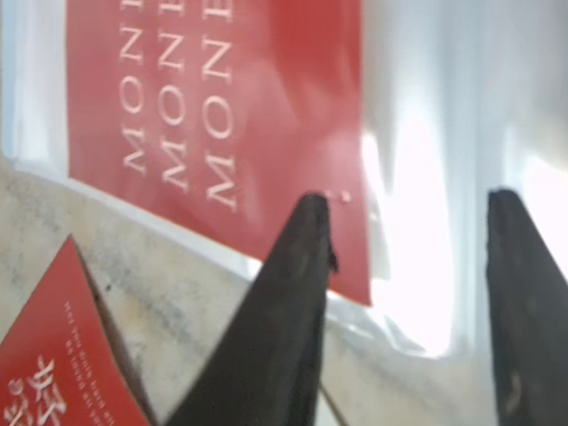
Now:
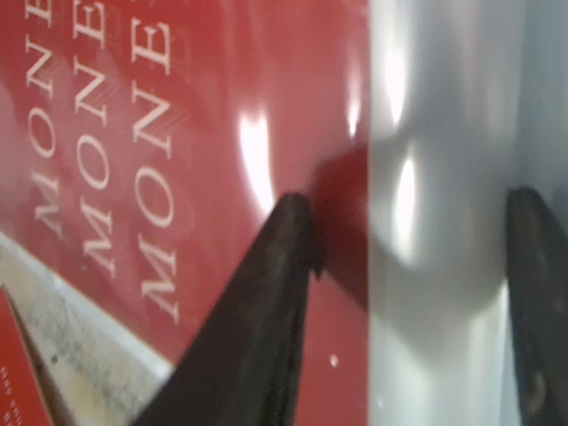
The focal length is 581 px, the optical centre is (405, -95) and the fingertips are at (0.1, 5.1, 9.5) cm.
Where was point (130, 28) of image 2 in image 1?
out of view
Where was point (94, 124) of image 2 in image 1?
[173, 75]
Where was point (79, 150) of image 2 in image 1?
[161, 99]
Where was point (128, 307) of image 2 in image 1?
[196, 214]
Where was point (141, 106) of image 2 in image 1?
[209, 51]
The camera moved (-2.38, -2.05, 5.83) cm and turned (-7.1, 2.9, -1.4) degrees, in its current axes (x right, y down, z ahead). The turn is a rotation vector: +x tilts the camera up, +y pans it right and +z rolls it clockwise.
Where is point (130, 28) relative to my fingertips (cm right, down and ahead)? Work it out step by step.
Same point in image 1: out of view, so can't triangulate
Depth ≈ 11.8 cm
Right of the camera ≈ -5.6 cm
Down from the camera ≈ 2.3 cm
From the fingertips = (right, down, depth) − fingertips = (-5.6, 2.3, 11.8) − (0.1, 5.1, 9.5) = (-5.7, -2.8, 2.3) cm
Between the fingers? no
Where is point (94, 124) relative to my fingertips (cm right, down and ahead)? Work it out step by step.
Same point in image 1: (173, 75)
Lens distortion: small
With the camera's turn undone = (173, 75) rotated by (7.1, -2.9, 1.4) degrees = (142, -4)
Parallax in y = -4 − 124 = -128 px
Pixels from centre = -4 − (-95) = 91 px
Depth = (focal length × move down − pixels from centre × move ahead) ÷ parallax = (581 × (-2.05) − 91 × 5.83) ÷ (-128) = (-1191.05 − 530.53) ÷ (-128) = -1721.58 ÷ (-128) = 13.4 cm
Right of the camera ≈ -7.2 cm
Down from the camera ≈ 4.7 cm
From the fingertips = (right, down, depth) − fingertips = (-7.2, 4.7, 13.4) − (0.1, 5.1, 9.5) = (-7.3, -0.4, 3.9) cm
Between the fingers? no
